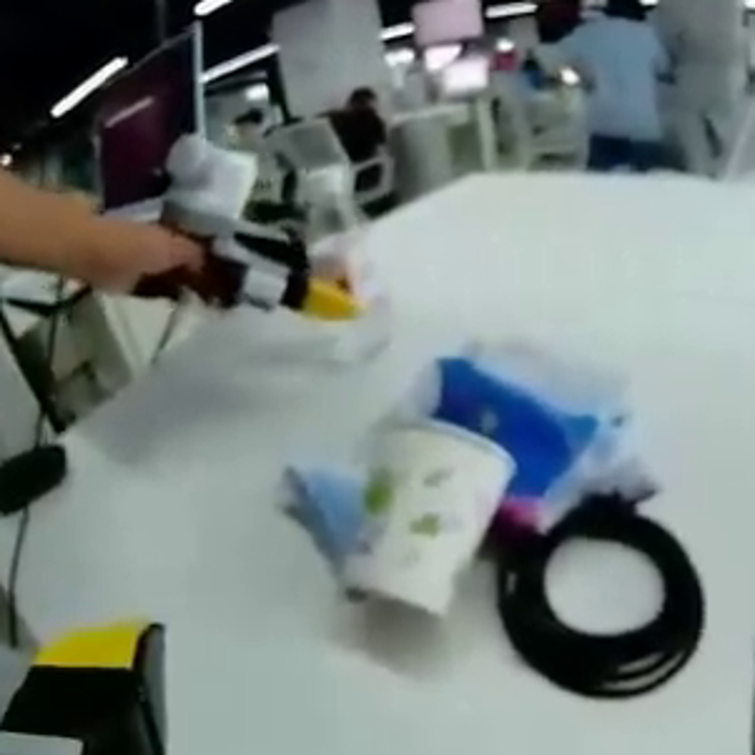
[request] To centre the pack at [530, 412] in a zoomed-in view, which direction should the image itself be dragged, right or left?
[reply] left
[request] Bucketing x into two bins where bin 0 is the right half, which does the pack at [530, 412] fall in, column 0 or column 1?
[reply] column 0
